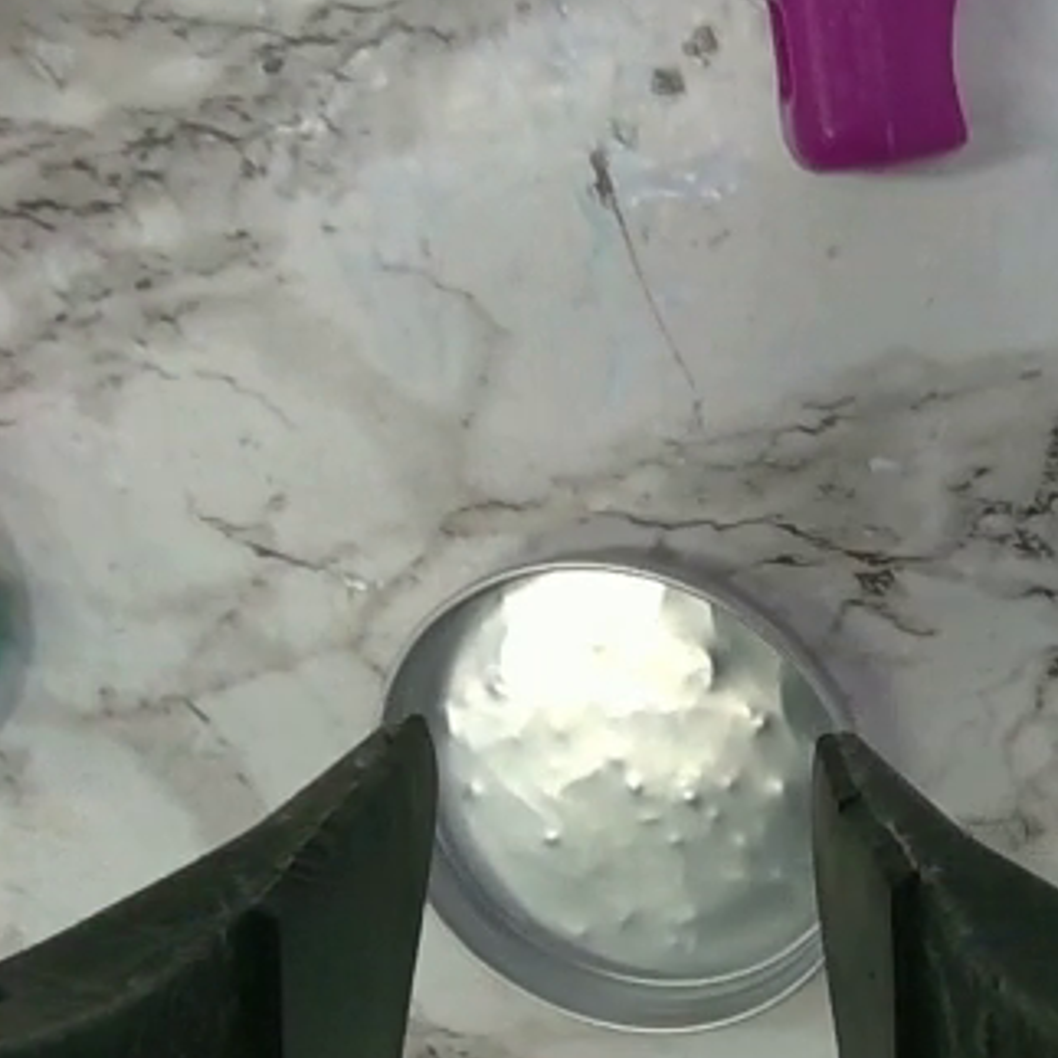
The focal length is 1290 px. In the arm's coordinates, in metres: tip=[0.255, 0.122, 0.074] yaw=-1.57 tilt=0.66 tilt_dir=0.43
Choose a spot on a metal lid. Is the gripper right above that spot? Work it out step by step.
Metal lid: pixel (627, 722)
Going straight down, the gripper lands at: (747, 623)
Gap right in the image: about -0.021 m
Gap up in the image: about -0.020 m
Image right, in the arm's axes = (cos(yaw), sin(yaw)) = (cos(-1.57), sin(-1.57)) = (0.001, -1.000)
Image up, in the arm's axes = (-sin(yaw), cos(yaw)) = (1.000, 0.001)
Move = gap right * image right + gap up * image up = -0.021 * (0.001, -1.000) + (-0.020) * (1.000, 0.001) = (-0.020, 0.021) m
New position = tip + move = (0.255, 0.122) + (-0.020, 0.021) = (0.235, 0.143) m
Length of the move = sqrt((-0.020)^2 + 0.021^2) = 0.029 m
Lined up (within 0.02 m)? 0.029 >= 0.02, so no
